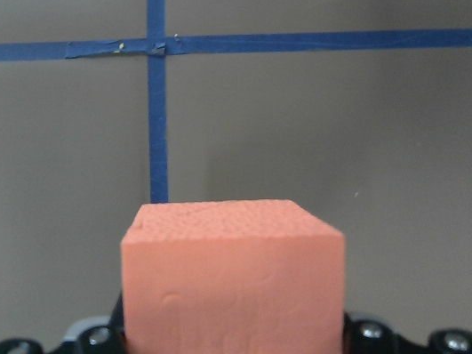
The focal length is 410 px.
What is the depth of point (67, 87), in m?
0.233
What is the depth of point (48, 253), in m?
0.234
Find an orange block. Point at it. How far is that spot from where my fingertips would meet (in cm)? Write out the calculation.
Where the fingertips would meet: at (219, 290), depth ≈ 16.0 cm
Orange block: at (226, 277), depth ≈ 10.9 cm
Forward = object depth − fingertip depth = 10.9 − 16.0 = -5.1 cm
Right of the fingertips ≈ -0.2 cm
Down from the fingertips ≈ -2.2 cm
Straight-line distance = √(forward² + right² + down²) = √((-5.1)² + (-0.2)² + (-2.2)²) = 5.6 cm
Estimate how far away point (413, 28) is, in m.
0.227
